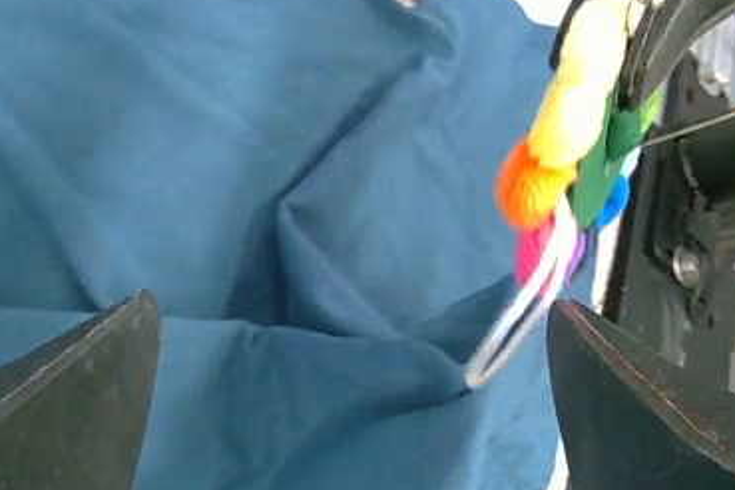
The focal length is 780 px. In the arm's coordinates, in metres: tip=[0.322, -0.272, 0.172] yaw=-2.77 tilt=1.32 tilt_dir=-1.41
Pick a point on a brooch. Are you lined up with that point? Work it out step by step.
Brooch: at (564, 140)
Spot straight below the gripper: (89, 405)
Error right in the image ≈ 0.014 m
Error up in the image ≈ 0.025 m
Image right, in the arm's axes = (cos(yaw), sin(yaw)) = (cos(-2.77), sin(-2.77)) = (-0.932, -0.363)
Image up, in the arm's axes = (-sin(yaw), cos(yaw)) = (0.363, -0.932)
Move = error right × image right + error up × image up = 0.014 × (-0.932, -0.363) + 0.025 × (0.363, -0.932) = (-0.004, -0.028) m
Goal = tip + move = (0.322, -0.272) + (-0.004, -0.028) = (0.318, -0.300) m
Distance to move = √((-0.004)² + (-0.028)²) = 0.028 m
Lined up (within 0.02 m)? 0.028 ≥ 0.02, so no
